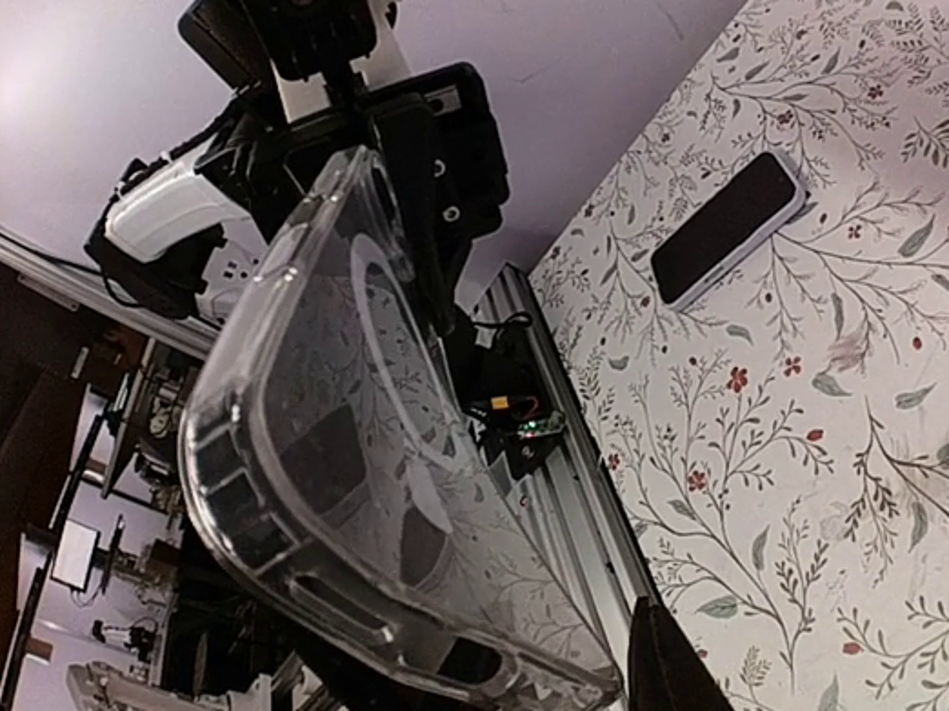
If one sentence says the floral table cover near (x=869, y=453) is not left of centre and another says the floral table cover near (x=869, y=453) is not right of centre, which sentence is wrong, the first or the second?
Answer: the second
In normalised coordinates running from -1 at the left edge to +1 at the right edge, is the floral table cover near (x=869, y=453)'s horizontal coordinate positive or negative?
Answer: positive
